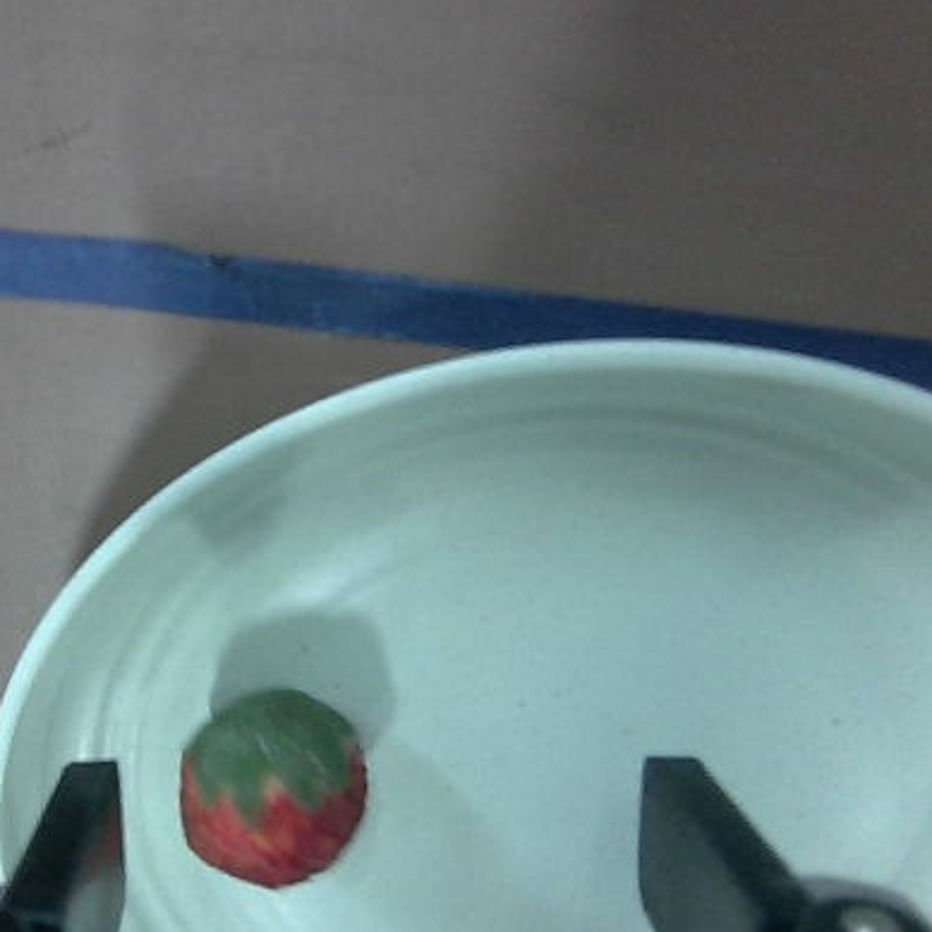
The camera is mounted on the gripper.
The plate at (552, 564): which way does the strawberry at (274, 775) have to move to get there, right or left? Right.
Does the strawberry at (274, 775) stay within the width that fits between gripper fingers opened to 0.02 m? Nope.
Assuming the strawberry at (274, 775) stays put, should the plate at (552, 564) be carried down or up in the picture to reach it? Down.
